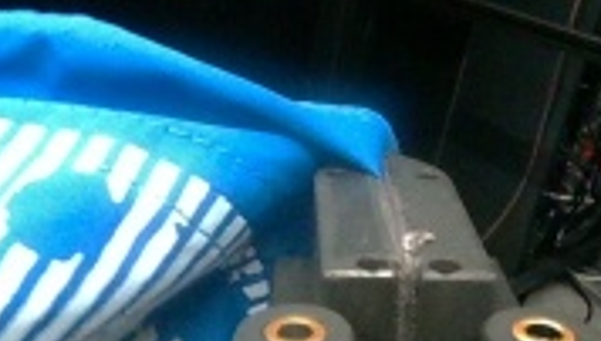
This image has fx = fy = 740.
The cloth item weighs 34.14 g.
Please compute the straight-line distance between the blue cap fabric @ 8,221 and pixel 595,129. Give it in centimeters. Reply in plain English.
Approximately 213.2 cm.
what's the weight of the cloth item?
34.14 g
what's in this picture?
A close-up of blue fabric with a white striped print next to a dark grey gripper part, against a dark background.
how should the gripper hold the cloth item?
Pinch a fold gently, don't yank
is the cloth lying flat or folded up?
Folded and bunched up
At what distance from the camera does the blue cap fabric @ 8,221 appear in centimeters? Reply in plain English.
8.3 cm or so.
